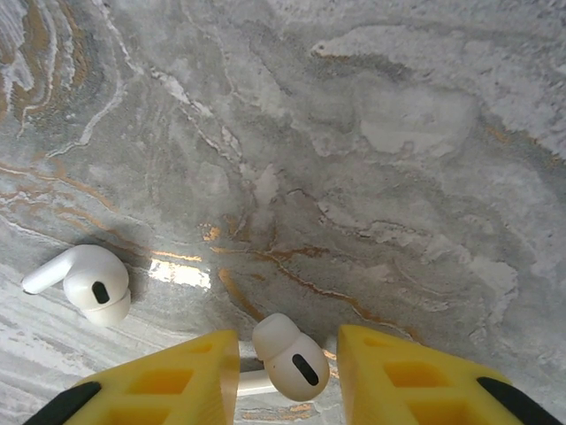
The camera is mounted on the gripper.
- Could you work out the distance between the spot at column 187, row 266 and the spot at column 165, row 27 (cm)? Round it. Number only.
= 6
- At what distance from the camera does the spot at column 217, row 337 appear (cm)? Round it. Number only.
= 8
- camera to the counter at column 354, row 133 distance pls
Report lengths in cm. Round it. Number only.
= 8
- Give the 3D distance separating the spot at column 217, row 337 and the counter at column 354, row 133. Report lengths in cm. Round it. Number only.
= 6
